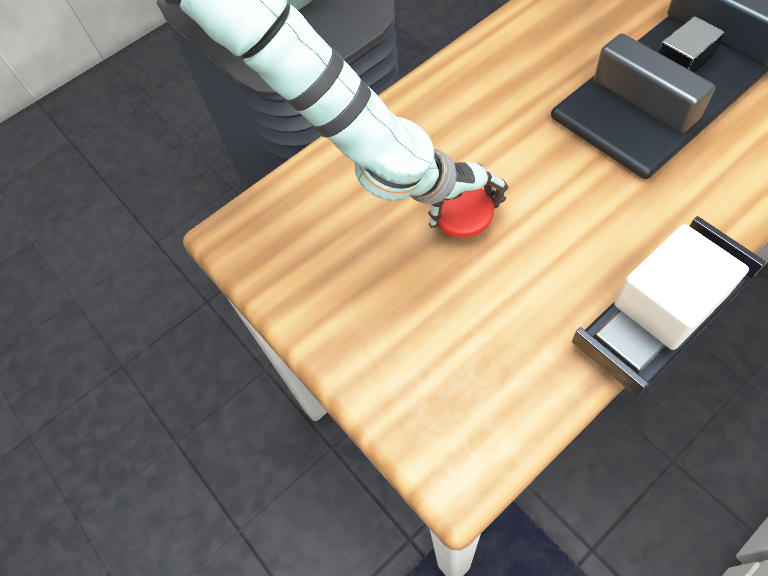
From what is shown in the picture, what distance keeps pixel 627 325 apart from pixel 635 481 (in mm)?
909

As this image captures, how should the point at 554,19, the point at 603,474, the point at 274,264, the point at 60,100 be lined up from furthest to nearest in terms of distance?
the point at 60,100 > the point at 603,474 > the point at 554,19 > the point at 274,264

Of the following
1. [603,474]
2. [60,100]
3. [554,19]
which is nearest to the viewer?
[554,19]

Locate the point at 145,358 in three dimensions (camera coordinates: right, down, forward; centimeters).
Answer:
(-68.9, 20.4, 179.2)

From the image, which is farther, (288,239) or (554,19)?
(554,19)

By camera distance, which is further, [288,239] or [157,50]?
[157,50]

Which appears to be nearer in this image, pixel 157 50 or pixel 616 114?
pixel 616 114

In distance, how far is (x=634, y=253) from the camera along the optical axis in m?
0.844

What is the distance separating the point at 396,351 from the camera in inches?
31.85

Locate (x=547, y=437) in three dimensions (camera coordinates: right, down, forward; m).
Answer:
(0.194, 0.178, 0.738)

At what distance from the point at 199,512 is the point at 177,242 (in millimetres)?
844

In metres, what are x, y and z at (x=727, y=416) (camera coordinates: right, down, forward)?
(0.863, 0.323, 1.558)

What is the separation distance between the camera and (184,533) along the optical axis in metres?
1.549

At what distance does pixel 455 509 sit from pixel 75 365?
1.468m

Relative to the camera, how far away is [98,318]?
1872mm

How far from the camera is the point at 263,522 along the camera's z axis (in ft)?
5.063

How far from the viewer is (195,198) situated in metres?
2.058

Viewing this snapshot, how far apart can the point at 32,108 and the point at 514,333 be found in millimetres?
2267

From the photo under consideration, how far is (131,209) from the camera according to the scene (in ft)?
6.764

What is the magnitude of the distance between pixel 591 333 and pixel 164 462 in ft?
4.160

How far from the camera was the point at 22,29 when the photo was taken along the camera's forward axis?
2.167 metres

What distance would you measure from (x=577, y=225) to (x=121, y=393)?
1.390m

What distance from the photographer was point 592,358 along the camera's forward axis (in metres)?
0.762
